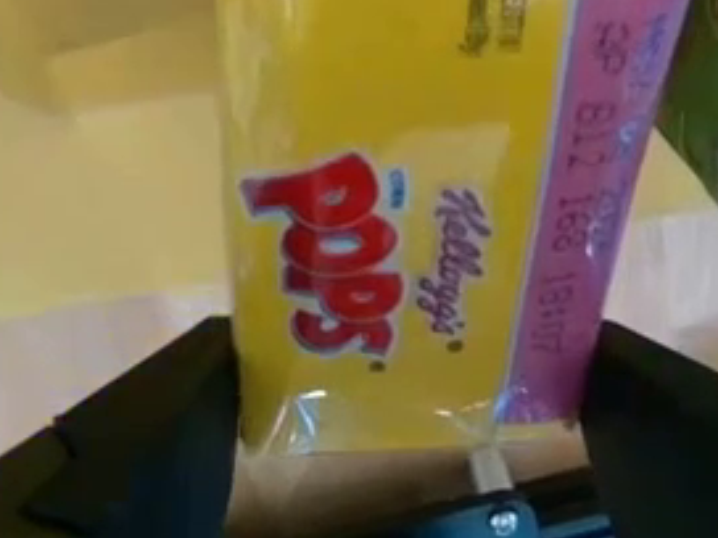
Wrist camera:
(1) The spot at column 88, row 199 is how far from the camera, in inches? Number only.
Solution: 8.7
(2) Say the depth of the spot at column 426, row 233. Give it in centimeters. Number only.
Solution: 8.2
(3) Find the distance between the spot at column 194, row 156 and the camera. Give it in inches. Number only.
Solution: 8.5
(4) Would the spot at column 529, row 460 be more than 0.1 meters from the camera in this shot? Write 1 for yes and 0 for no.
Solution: 1
